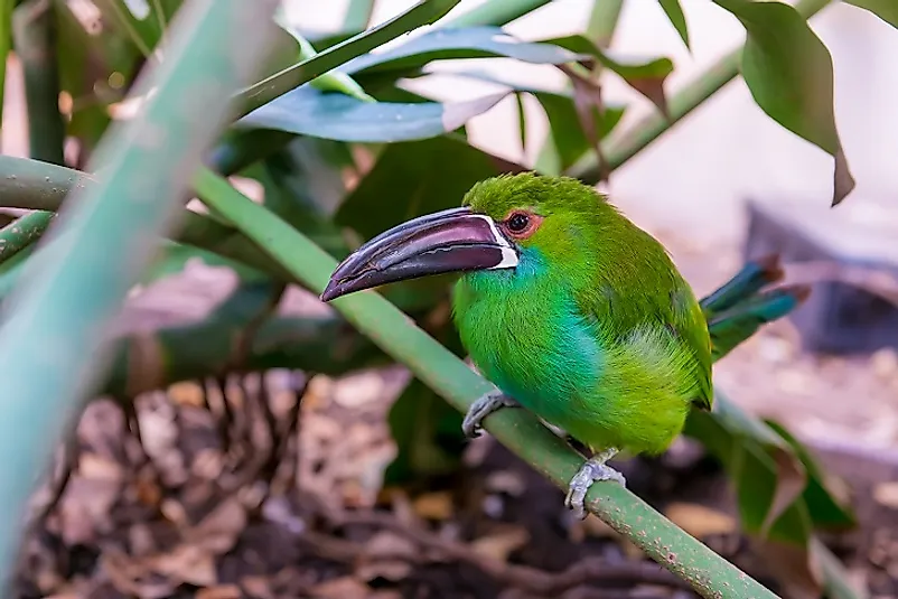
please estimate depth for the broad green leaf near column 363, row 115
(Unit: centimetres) 56.9cm
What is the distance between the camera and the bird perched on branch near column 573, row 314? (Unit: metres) 0.576m
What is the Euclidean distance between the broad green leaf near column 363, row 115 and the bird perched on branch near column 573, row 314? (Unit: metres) 0.115m
